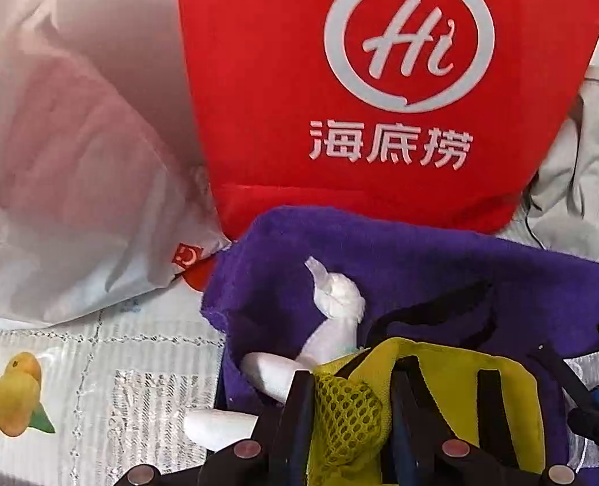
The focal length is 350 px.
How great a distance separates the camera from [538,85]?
154 millimetres

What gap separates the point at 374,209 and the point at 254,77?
0.390 ft

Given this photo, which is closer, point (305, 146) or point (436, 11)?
point (436, 11)

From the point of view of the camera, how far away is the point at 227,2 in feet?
0.45

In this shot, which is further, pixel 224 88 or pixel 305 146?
pixel 305 146

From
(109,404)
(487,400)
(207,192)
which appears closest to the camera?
(487,400)

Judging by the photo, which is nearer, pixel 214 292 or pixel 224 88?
pixel 224 88

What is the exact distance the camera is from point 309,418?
99 mm

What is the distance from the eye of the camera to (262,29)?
148mm

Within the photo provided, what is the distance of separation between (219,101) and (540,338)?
0.857 feet

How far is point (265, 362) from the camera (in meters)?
0.16

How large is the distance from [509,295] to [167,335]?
9.55 inches

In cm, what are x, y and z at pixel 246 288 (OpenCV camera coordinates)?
(-3.0, 2.5, 19.5)

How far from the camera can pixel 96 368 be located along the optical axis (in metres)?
0.20

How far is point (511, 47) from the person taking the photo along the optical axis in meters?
0.14

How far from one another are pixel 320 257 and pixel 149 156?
0.421ft

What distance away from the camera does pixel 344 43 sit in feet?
0.50

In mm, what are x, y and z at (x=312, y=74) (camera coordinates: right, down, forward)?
(4, -86, 166)

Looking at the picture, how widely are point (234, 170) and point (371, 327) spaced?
0.432ft

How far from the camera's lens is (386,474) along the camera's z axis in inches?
3.78

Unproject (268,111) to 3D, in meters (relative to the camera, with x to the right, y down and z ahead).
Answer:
(-0.018, -0.072, 0.185)

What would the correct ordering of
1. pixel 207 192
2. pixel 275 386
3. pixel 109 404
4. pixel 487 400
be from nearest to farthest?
pixel 487 400, pixel 275 386, pixel 109 404, pixel 207 192

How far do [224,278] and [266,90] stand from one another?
4.38 inches
